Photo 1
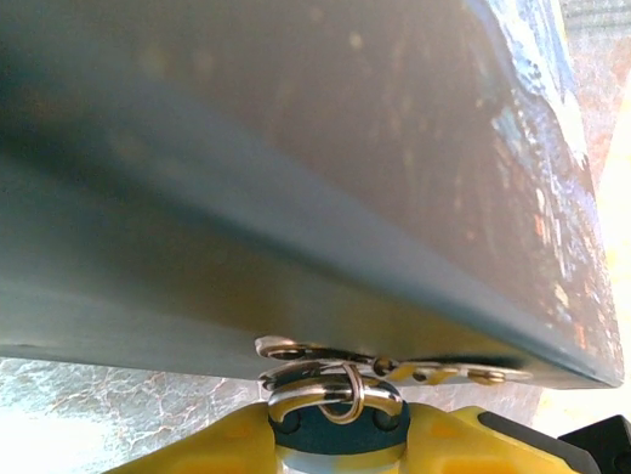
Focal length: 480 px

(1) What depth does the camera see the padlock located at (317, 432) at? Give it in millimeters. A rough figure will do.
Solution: Looks like 79 millimeters.
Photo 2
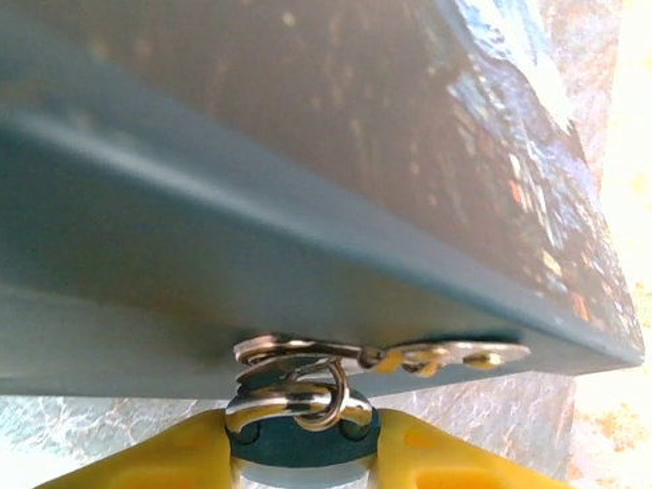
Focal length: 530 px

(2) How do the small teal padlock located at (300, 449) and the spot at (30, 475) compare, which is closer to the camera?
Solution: That would be the small teal padlock located at (300, 449).
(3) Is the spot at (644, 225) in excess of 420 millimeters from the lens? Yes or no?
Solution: yes
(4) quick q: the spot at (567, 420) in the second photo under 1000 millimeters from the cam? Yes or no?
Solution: yes
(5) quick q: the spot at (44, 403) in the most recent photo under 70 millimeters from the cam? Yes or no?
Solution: no
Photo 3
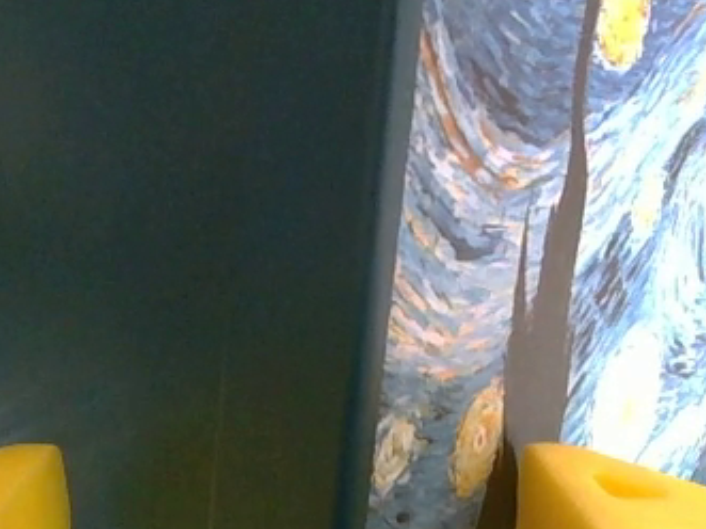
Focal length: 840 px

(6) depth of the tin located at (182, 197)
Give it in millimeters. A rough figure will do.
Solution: Roughly 81 millimeters from the viewpoint.
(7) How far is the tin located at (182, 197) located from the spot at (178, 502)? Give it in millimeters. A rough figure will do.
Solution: approx 31 millimeters
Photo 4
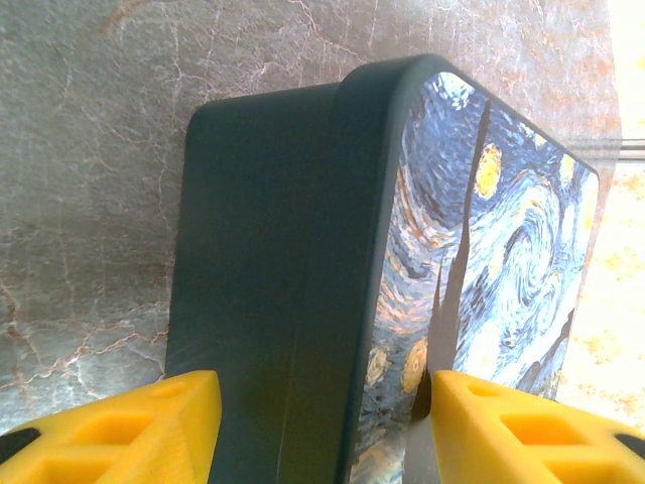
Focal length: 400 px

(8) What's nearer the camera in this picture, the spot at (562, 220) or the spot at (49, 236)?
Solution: The spot at (49, 236) is nearer.
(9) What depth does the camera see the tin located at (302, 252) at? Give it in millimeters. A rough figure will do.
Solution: 78 millimeters from the camera.
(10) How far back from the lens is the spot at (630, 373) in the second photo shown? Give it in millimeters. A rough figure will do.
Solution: Close to 623 millimeters.
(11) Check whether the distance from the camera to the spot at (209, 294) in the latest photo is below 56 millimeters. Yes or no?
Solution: no
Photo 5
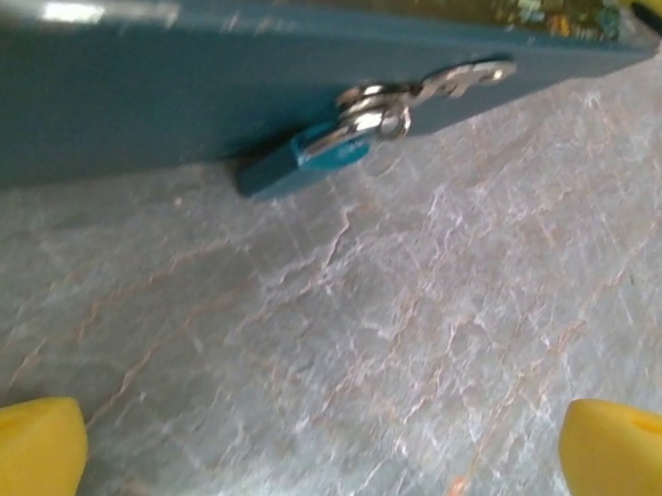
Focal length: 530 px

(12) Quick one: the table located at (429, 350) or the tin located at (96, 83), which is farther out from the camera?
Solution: The more distant is the table.
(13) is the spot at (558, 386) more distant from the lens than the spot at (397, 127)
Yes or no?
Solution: yes
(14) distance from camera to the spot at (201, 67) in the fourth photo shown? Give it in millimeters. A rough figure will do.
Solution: Its depth is about 116 millimeters.
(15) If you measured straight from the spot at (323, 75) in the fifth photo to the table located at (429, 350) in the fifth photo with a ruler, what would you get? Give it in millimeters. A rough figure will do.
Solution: My estimate is 115 millimeters.
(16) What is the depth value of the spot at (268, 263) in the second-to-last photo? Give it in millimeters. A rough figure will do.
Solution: 86 millimeters, roughly.
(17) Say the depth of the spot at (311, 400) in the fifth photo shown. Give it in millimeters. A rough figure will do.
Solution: 140 millimeters, roughly.
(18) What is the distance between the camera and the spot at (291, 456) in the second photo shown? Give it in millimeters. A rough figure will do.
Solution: That's 81 millimeters.
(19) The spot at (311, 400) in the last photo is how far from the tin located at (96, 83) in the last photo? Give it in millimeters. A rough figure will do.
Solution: About 103 millimeters.
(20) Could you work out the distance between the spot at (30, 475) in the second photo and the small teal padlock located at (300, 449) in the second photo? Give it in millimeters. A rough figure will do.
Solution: 91 millimeters
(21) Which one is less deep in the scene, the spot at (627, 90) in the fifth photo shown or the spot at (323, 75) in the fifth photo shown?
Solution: That's the spot at (323, 75) in the fifth photo shown.
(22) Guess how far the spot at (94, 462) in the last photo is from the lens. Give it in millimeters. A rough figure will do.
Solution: Depth: 104 millimeters.
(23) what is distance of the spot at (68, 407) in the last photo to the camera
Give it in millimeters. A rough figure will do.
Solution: It's roughly 89 millimeters from the lens.
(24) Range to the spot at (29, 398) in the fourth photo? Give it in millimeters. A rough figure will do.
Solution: 99 millimeters from the camera.
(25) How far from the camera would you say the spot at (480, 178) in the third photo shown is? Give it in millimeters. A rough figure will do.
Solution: Around 76 millimeters.
